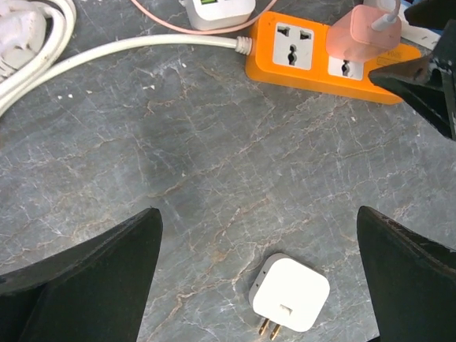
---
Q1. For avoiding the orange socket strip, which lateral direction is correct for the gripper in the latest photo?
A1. left

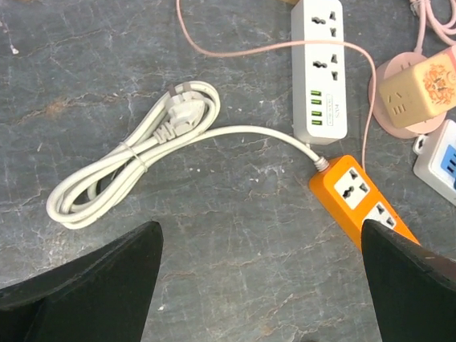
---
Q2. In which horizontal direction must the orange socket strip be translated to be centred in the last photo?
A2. left

